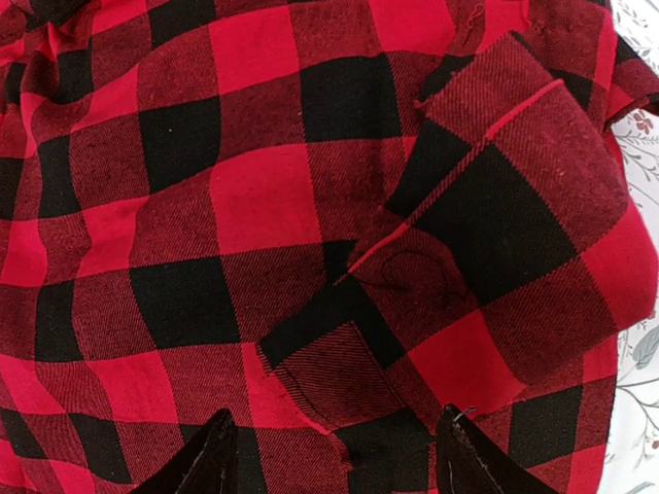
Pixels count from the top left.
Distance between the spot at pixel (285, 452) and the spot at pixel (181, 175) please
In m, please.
0.133 m
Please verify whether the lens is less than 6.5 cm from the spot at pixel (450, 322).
no
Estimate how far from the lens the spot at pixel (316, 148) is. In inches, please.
5.1 in
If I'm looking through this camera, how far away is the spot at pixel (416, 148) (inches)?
3.7 in
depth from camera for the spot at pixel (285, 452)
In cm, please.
13.8 cm
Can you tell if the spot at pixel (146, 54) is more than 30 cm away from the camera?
no
